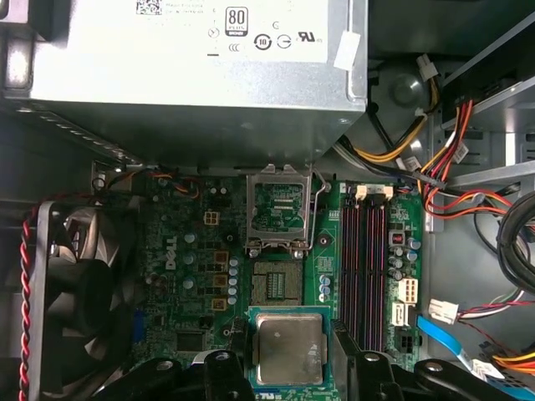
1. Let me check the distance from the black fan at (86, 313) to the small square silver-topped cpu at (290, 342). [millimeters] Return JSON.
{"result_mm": 96}
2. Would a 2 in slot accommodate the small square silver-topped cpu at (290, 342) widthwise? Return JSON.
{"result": true}
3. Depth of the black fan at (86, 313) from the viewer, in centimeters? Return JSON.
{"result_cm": 15.3}
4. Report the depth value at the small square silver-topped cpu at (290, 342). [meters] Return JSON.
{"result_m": 0.147}
